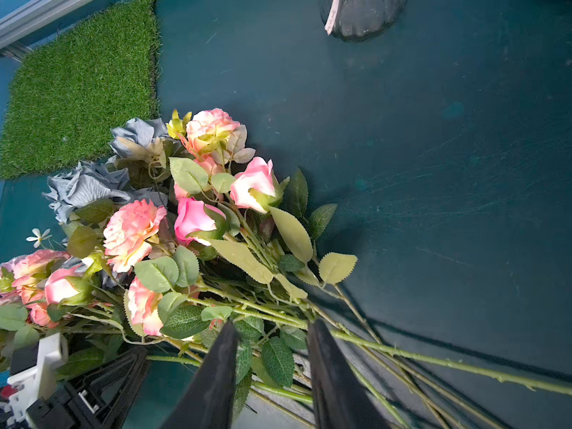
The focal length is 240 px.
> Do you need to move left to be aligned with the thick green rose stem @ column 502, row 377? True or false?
False.
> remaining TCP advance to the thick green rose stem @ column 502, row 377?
Approx. 60 millimeters.
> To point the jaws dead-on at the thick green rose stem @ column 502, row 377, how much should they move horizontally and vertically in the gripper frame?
Right 194 millimeters, down 128 millimeters.
